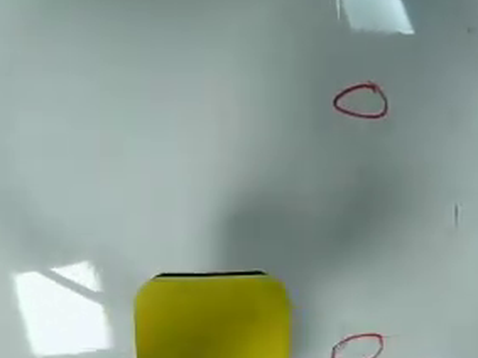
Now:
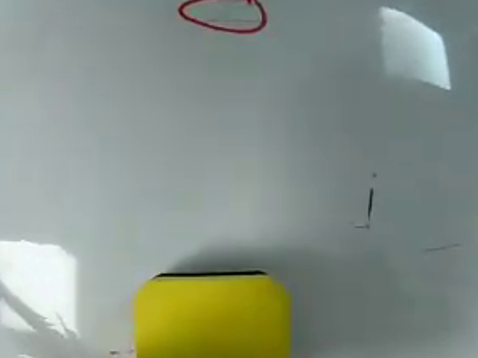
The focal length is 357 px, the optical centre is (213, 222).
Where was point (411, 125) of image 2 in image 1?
[469, 158]
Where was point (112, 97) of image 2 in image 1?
[310, 179]
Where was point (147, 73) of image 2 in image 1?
[328, 158]
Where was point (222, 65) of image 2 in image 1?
[370, 144]
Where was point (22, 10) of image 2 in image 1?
[200, 107]
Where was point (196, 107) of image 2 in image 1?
[363, 177]
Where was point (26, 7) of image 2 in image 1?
[202, 104]
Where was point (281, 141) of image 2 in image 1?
[410, 189]
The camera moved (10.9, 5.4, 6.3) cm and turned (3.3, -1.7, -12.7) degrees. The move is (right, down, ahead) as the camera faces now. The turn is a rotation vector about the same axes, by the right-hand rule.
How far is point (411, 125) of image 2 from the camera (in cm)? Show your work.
Match in image 1: (469, 158)
Lens distortion: too large to triangulate
Depth ≈ 14.5 cm
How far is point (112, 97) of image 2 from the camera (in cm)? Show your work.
Match in image 1: (310, 179)
Lens distortion: too large to triangulate
Depth ≈ 14.1 cm
